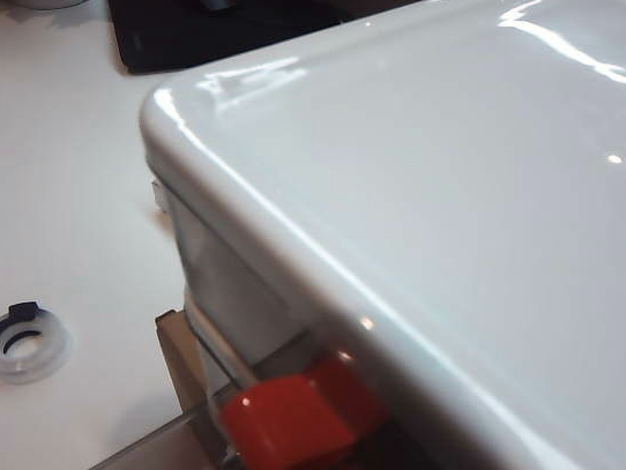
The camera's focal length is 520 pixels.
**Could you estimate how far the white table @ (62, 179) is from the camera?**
47.7 centimetres

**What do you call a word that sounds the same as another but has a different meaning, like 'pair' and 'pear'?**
It is called a homophone.

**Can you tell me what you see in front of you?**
I see a large glossy white object with rounded edges and a red part beneath it, over a white surface with a translucent ring on the left and something black at the top.

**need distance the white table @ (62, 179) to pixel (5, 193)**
4.6 centimetres

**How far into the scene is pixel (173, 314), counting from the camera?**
25.8 centimetres

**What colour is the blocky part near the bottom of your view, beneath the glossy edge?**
It is red.

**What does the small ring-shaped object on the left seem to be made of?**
It seems to be made of translucent plastic, with a dark piece attached.

